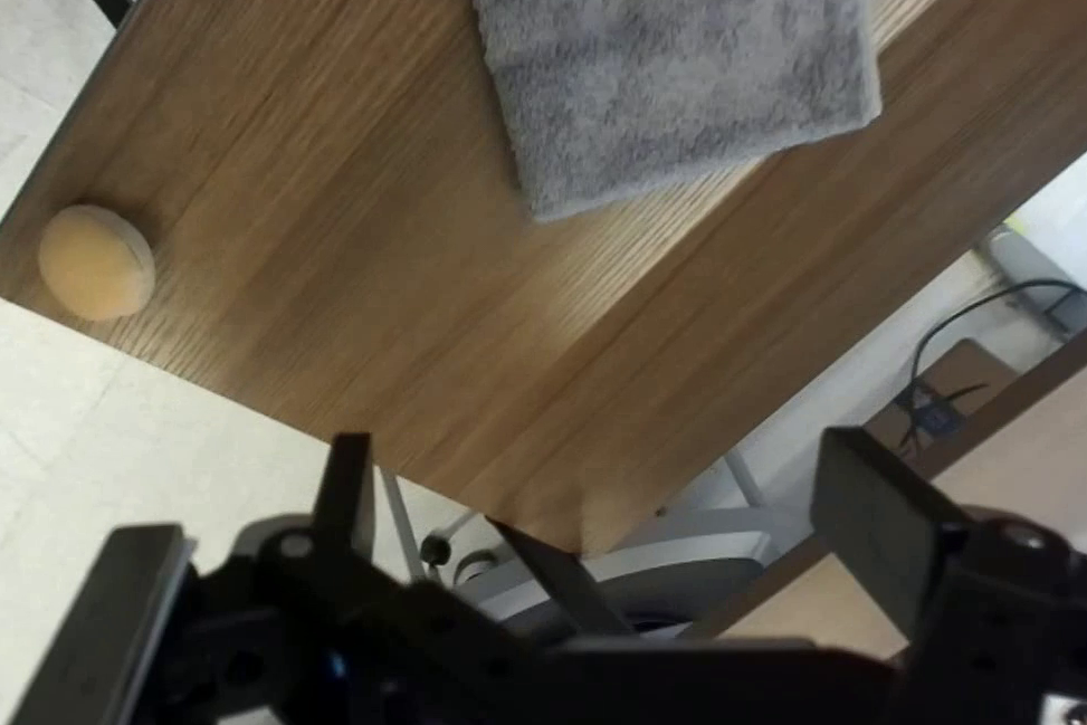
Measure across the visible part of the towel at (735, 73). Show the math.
True span ≈ 16.3 cm
Edges: (497, 95), (876, 61)
Span in pixels = sqrt((876 - 497)^2 + (95 - 61)^2) = 381 px
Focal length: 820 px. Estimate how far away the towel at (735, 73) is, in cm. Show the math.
Depth = focal length * true span / span in pixels = 820 * 16.3 / 381 = 35.1 cm
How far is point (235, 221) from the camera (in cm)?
38.3
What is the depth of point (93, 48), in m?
0.997
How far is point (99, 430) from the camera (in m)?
1.308
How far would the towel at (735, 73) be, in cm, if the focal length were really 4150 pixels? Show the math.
Depth = focal length * true span / span in pixels = 4150 * 16.3 / 381 = 177.5 cm
